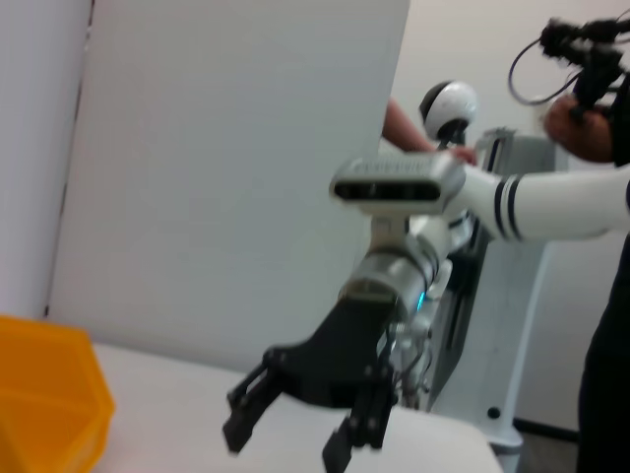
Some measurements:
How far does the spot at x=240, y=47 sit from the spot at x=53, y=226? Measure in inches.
approximately 13.0 in
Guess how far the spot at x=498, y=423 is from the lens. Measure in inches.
approximately 79.1 in
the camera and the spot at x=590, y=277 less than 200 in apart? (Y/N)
Y
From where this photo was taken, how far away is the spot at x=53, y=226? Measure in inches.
approximately 30.7 in
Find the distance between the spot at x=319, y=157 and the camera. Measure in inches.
approximately 30.1 in
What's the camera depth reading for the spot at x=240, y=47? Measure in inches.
approximately 29.6 in
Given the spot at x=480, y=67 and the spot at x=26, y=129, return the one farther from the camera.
the spot at x=480, y=67
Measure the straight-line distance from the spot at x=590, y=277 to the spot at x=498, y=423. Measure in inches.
approximately 41.1 in
